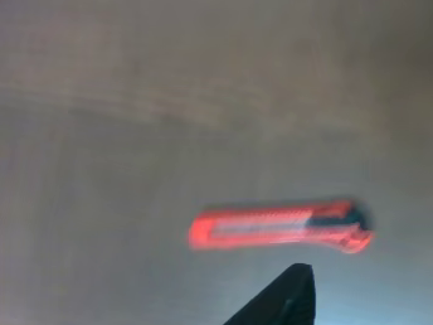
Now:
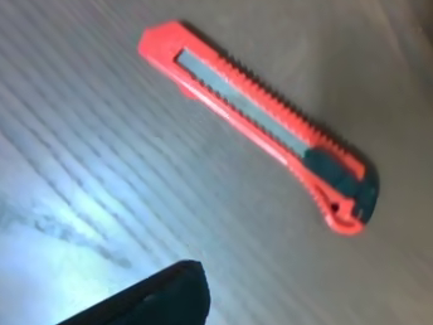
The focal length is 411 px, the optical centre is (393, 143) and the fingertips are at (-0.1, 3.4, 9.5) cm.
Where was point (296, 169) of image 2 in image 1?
[307, 239]
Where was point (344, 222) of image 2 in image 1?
[358, 240]
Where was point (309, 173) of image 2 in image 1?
[316, 233]
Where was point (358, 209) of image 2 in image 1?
[363, 225]
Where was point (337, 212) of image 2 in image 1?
[348, 242]
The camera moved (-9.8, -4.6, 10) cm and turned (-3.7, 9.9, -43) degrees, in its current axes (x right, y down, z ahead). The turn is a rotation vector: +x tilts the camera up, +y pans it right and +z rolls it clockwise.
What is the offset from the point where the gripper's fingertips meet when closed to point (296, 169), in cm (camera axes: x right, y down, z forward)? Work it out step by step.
In image 1: (307, 239)
Lens distortion: small
Corrected for the turn = (307, 239) rotated by (3.7, -9.9, 43) degrees = (201, 104)
Disparity in x = 201 - 296 = -95 px
Pixels from centre = 201 - 393 = -192 px
Depth = (focal length * move right - pixels from centre * move ahead) / disparity = (411 * (-9.8) - (-192) * 10) / (-95) = (-4027.8 - (-1920)) / (-95) = -2107.8 / (-95) = 22.2 cm
Right of the camera = (x - centre x) * depth / focal length = (296 - 393) * 22.2 / 411 = -5.2 cm
Down from the camera = (y - centre y) * depth / focal length = (169 - 143) * 22.2 / 411 = 1.4 cm
From the fingertips = (right, down, depth) - fingertips = (-5.2, 1.4, 22.2) - (-0.1, 3.4, 9.5) = (-5.1, -2.0, 12.7) cm
Between the fingers? no
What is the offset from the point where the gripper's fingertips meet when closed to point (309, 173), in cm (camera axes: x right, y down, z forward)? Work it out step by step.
In image 1: (316, 233)
Lens distortion: small
Corrected for the turn = (316, 233) rotated by (3.7, -9.9, 43) degrees = (212, 106)
Disparity in x = 212 - 309 = -97 px
Pixels from centre = 212 - 393 = -181 px
Depth = (focal length * move right - pixels from centre * move ahead) / disparity = (411 * (-9.8) - (-181) * 10) / (-97) = (-4027.8 - (-1810)) / (-97) = -2217.8 / (-97) = 22.9 cm
Right of the camera = (x - centre x) * depth / focal length = (309 - 393) * 22.9 / 411 = -4.7 cm
Down from the camera = (y - centre y) * depth / focal length = (173 - 143) * 22.9 / 411 = 1.7 cm
From the fingertips = (right, down, depth) - fingertips = (-4.7, 1.7, 22.9) - (-0.1, 3.4, 9.5) = (-4.6, -1.7, 13.4) cm
Between the fingers? no
